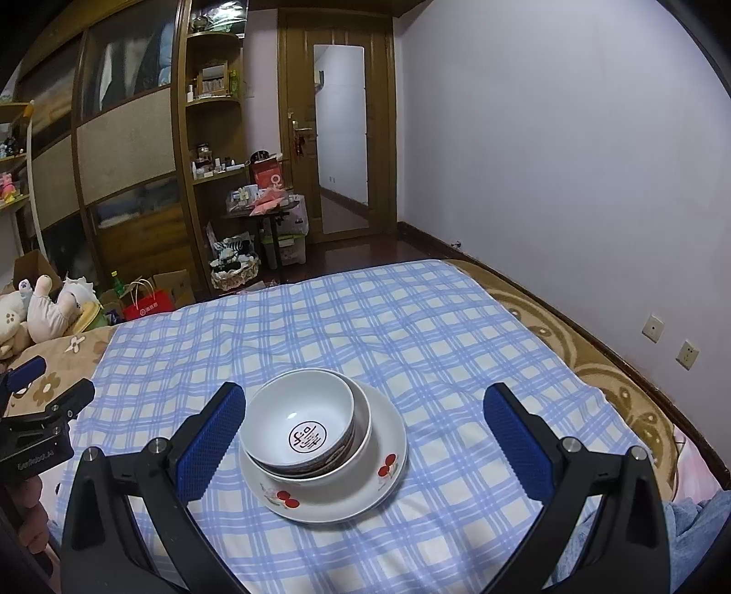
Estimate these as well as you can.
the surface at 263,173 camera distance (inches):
65.2
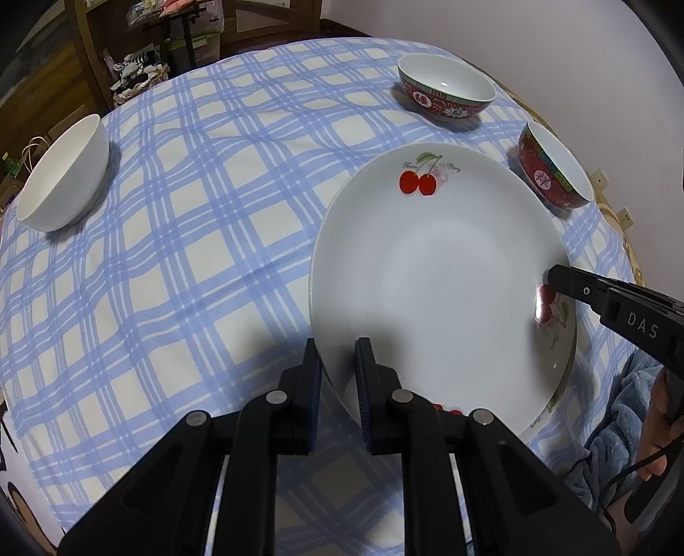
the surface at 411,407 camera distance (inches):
2.7
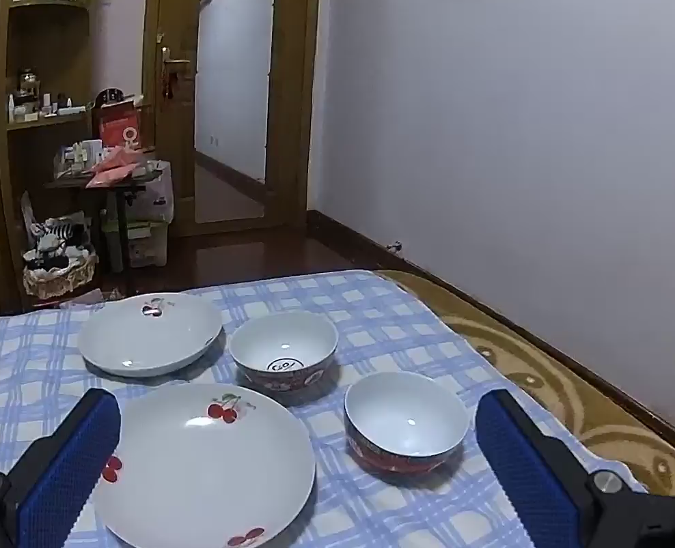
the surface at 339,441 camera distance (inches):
14.7
